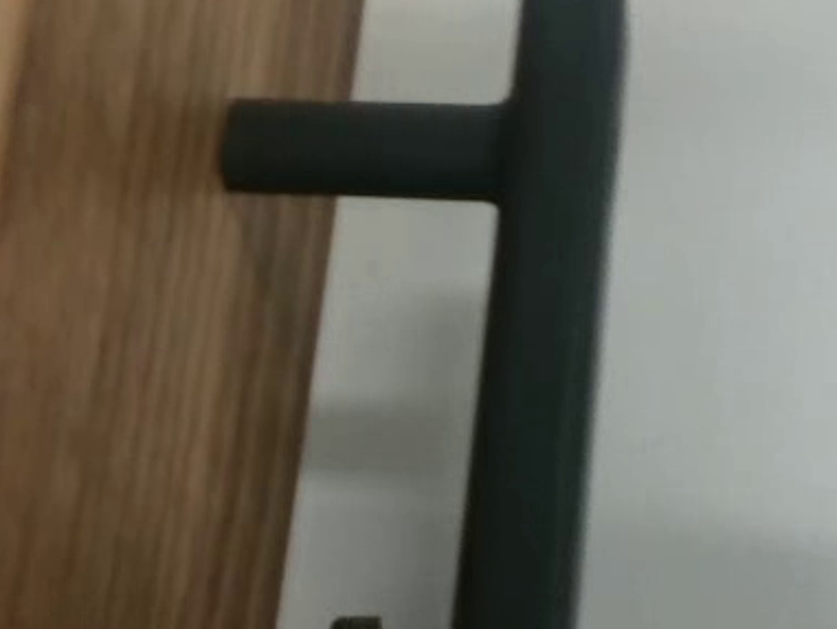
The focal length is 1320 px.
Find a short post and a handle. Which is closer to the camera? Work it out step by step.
Short post: pixel (367, 148), depth ≈ 17.8 cm
Handle: pixel (539, 396), depth ≈ 15.4 cm
Comparison: 15.4 < 17.8
Closer to the camera: handle
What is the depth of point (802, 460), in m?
0.233
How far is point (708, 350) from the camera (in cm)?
24.1
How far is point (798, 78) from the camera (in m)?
0.251
